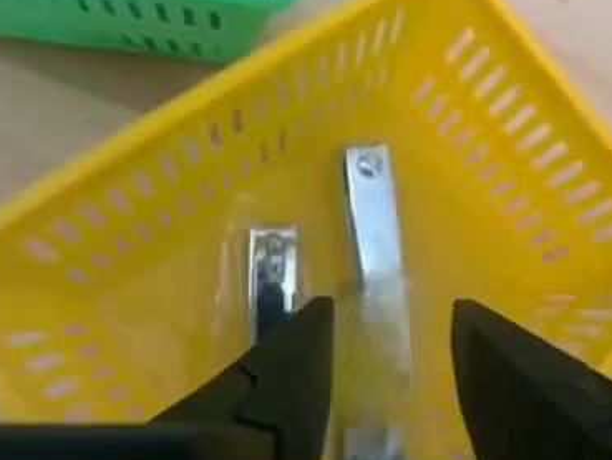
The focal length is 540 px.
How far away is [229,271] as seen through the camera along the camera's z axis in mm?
172

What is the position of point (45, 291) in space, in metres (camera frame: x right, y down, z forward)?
(-0.067, 0.016, 0.145)

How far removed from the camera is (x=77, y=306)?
0.518 ft

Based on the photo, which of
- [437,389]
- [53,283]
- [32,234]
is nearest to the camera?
[32,234]

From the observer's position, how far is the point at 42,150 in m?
0.178

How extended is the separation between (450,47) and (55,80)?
0.418ft

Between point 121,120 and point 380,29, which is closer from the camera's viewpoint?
point 380,29

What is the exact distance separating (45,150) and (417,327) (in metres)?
0.131

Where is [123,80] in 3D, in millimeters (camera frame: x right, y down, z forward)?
(-61, -50, 185)

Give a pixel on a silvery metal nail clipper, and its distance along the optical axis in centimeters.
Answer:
(374, 256), 16.7 centimeters

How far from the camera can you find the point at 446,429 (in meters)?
0.162

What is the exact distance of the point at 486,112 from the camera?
6.34 inches

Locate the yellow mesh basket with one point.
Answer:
(523, 107)

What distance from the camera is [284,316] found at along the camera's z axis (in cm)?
16.1

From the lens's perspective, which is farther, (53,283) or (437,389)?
(437,389)

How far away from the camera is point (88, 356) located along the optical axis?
0.145m

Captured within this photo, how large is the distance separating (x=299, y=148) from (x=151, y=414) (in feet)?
0.302

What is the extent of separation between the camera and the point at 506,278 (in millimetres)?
181

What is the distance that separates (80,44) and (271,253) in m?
0.096
